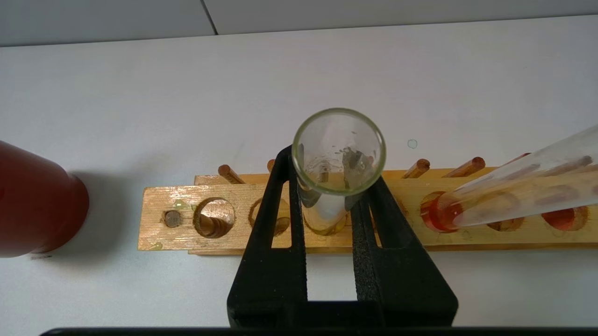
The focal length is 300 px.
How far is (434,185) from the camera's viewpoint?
16.4 cm

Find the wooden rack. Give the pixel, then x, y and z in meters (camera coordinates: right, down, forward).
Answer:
(177,233), at (-0.064, 0.037, 0.162)

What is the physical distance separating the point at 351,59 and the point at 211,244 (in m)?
0.220

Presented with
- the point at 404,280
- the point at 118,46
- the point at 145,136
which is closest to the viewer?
the point at 404,280

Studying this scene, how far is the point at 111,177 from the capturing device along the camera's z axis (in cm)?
27.3

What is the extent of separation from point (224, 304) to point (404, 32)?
0.298 meters

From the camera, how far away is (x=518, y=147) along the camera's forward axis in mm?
252

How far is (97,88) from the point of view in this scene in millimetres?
306

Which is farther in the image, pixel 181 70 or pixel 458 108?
pixel 181 70

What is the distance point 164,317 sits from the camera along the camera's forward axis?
0.751ft

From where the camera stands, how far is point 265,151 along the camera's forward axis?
267mm

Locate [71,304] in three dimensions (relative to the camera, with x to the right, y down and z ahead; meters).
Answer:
(-0.178, 0.111, 0.237)

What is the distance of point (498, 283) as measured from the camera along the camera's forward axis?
220 millimetres

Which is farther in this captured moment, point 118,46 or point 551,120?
point 118,46

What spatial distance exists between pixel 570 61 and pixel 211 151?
0.339m

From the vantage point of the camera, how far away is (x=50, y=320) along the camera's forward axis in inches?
9.20

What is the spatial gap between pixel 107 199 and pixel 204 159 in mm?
92

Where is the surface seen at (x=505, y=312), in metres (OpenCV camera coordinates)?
(0.150, 0.105, 0.213)
